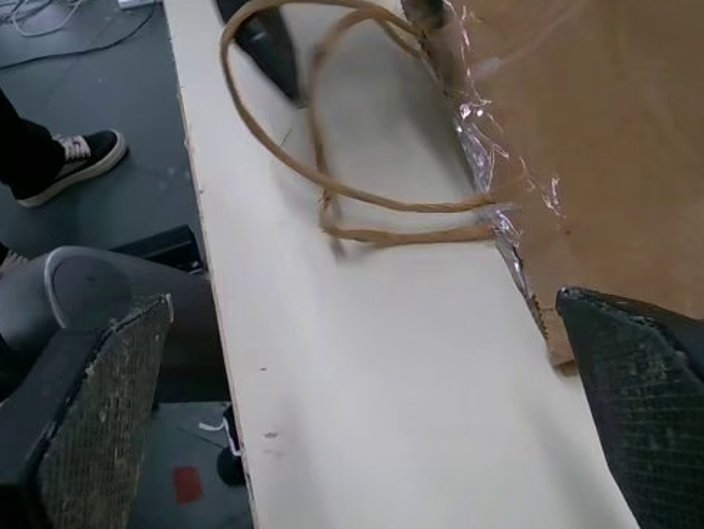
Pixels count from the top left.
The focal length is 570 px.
the bag at pixel x=618, y=102 z distance from camera	0.171 m
pixel x=346, y=442 range from camera	0.178 m
measured depth of pixel x=246, y=371	0.193 m
pixel x=233, y=304 camera range	0.207 m
lens-to-pixel x=628, y=457 distance	0.083 m
